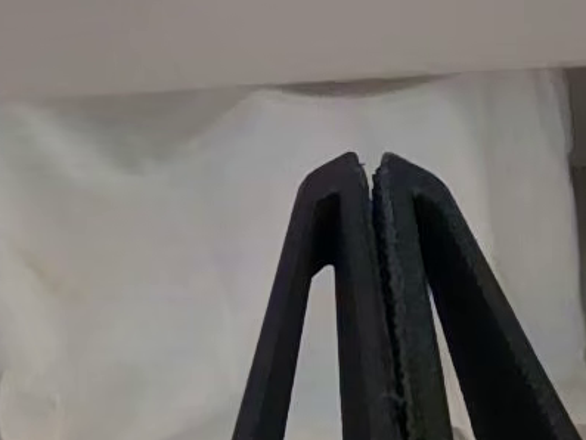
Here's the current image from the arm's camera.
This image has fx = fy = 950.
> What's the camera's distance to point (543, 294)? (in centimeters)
73.3 centimeters
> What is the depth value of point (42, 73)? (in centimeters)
46.1 centimeters
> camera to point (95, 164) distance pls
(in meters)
0.635 meters
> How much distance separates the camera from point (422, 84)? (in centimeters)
59.2 centimeters
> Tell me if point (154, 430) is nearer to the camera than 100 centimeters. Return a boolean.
true
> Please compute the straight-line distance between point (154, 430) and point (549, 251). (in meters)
0.331 meters
